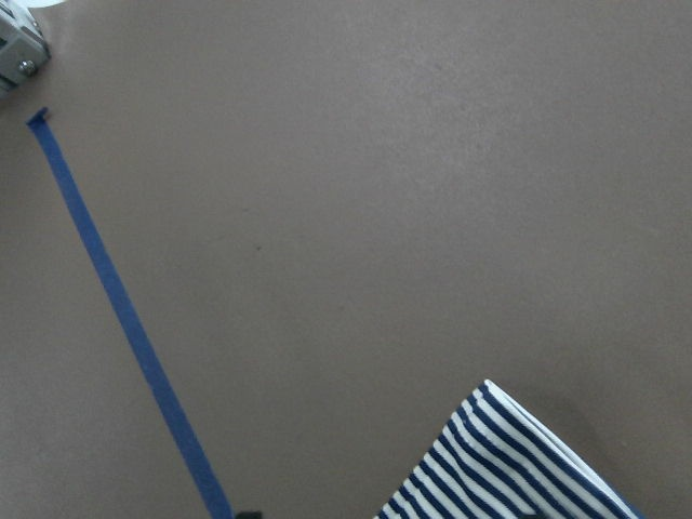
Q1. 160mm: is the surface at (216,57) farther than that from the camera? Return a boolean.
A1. true

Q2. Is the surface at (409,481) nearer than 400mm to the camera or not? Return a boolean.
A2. true

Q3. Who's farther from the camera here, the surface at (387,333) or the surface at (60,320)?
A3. the surface at (60,320)

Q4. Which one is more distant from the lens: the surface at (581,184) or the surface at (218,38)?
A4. the surface at (218,38)

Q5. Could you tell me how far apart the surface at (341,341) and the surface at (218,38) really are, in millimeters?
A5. 183mm

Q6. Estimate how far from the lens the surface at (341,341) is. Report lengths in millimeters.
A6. 211mm

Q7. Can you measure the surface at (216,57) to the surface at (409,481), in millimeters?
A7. 231mm

